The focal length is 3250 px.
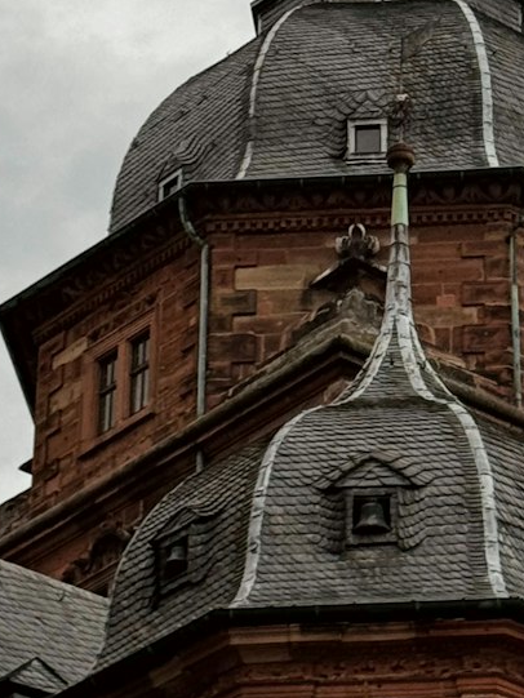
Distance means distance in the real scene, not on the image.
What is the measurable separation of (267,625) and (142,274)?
1485 cm

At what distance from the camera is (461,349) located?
39.6m

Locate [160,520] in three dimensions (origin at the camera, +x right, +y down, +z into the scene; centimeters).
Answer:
(-94, 159, 3022)

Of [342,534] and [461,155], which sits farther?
[461,155]

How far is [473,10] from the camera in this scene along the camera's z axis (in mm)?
44075

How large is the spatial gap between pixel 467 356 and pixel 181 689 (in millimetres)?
12053

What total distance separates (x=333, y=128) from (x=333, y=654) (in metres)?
15.5

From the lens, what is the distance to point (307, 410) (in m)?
30.6

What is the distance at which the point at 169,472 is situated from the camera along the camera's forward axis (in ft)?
130

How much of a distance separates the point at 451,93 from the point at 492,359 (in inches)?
170

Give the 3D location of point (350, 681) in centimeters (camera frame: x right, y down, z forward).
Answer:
(75, 281, 2753)

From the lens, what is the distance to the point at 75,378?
4276 centimetres

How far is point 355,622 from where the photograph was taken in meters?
27.5

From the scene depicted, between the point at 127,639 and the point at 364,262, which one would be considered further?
the point at 364,262

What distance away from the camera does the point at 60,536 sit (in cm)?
4150

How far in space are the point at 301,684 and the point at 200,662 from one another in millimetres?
980

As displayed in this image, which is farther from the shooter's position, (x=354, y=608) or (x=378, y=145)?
(x=378, y=145)

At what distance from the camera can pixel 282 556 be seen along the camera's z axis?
28.5m

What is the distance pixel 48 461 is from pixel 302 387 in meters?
5.26

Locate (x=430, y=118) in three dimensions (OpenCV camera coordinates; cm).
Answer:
(218, -299, 4192)

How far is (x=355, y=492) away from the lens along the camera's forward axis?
94.6 ft
